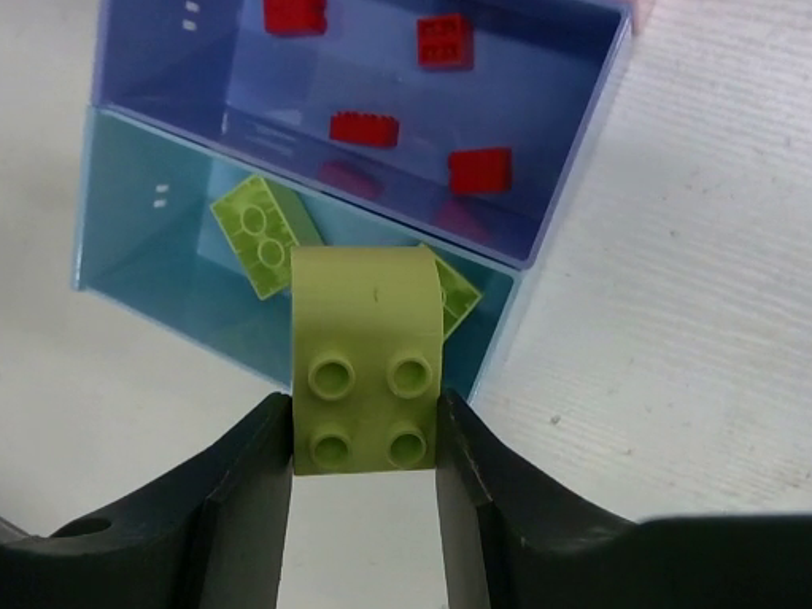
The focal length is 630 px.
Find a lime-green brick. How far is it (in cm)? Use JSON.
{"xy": [262, 218], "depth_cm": 27.2}
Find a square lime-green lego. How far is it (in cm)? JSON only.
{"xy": [460, 294], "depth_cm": 24.5}
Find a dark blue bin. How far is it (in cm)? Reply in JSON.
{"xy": [191, 64], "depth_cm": 25.5}
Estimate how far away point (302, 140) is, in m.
0.27
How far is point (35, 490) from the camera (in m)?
0.42
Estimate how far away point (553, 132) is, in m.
0.23
